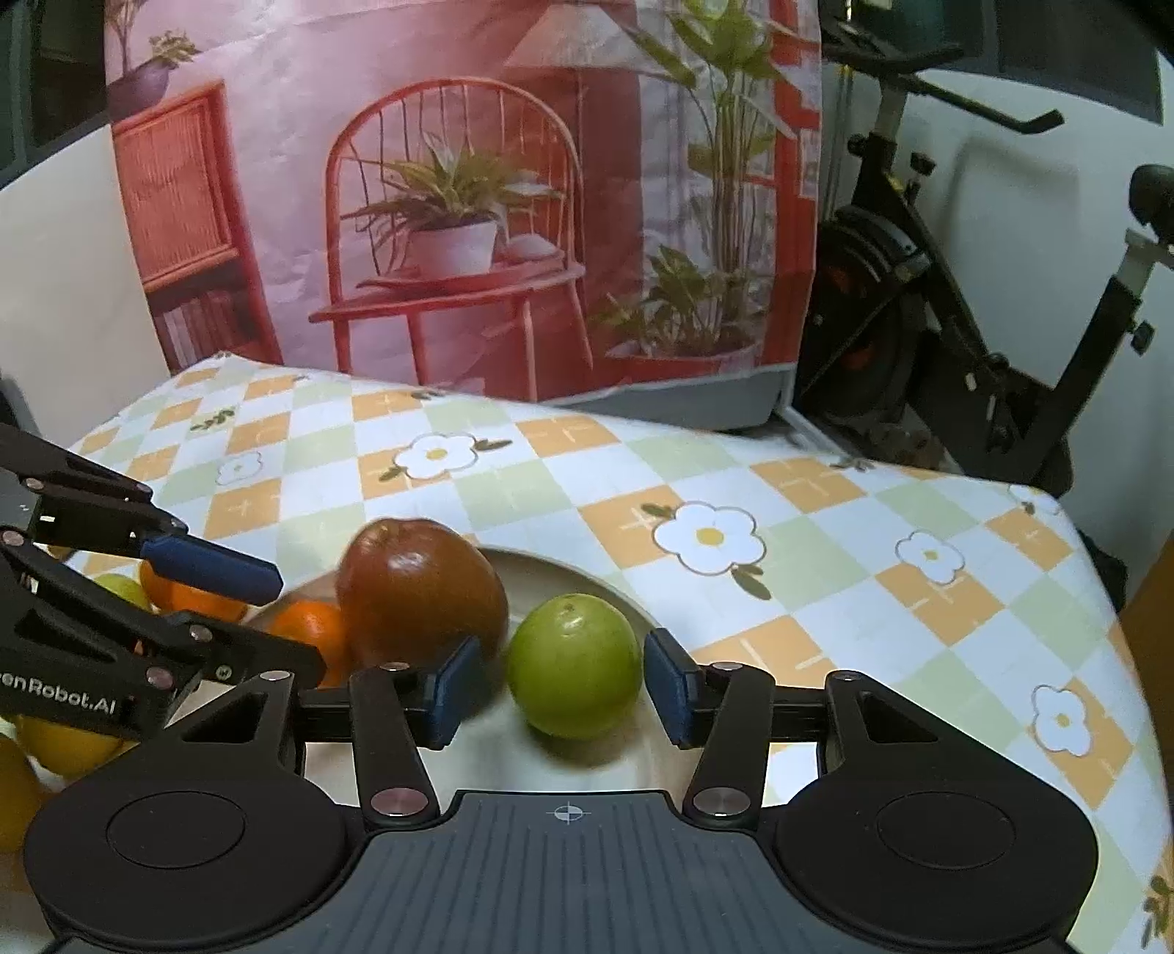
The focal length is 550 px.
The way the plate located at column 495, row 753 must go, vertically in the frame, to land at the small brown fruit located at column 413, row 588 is up.
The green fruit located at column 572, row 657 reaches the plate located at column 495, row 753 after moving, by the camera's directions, 26 millimeters left, 40 millimeters down and 19 millimeters forward.
